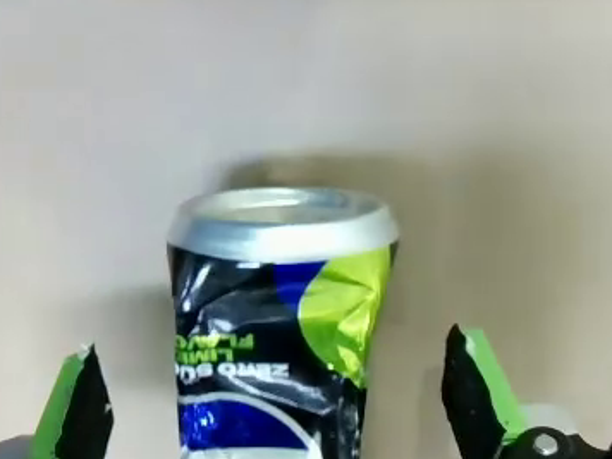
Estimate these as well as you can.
(1) please estimate depth for point column 114, row 294
(Unit: cm)
Solution: Approximately 16.2 centimetres.
(2) Tell me the distance between the black can near column 275, row 303 and the table near column 557, row 131. (Unit: cm)
Solution: Approximately 7.9 centimetres.
(3) Does point column 600, row 298 appear closer to the camera than the black can near column 275, row 303 in this picture? Write 1 for yes and 0 for no.
Solution: 0
(4) At what distance from the camera does point column 356, row 384 appear in cm?
Solution: Approximately 12.2 centimetres.
(5) Compare the depth of point column 310, row 375 and the table near column 557, row 131; which is closer to the camera?
Solution: Point column 310, row 375.
